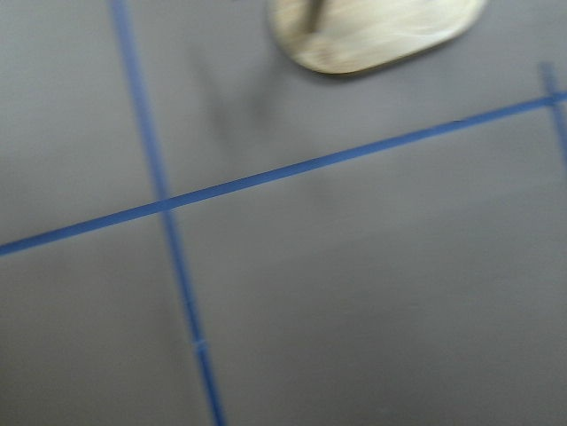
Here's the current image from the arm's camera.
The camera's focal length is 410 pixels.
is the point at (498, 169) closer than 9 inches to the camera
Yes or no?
no

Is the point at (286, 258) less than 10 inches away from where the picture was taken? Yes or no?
no

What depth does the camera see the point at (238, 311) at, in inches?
I'd estimate 15.2 inches.

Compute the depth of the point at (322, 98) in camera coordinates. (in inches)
Around 15.9 inches.

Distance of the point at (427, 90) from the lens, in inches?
Around 16.2 inches.

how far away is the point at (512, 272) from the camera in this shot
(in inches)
Somewhere near 16.0 inches.

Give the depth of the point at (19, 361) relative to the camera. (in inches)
Close to 14.6 inches.

